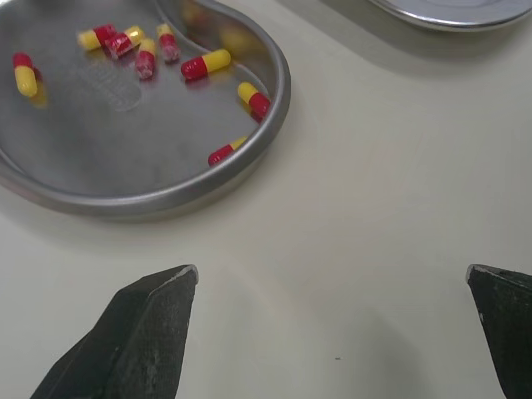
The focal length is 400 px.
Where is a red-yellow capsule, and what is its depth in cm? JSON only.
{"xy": [195, 69], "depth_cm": 17.6}
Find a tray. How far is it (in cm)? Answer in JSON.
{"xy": [117, 145], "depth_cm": 16.2}
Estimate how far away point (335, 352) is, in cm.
13.5
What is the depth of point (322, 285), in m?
0.145
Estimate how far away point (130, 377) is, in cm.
6.2
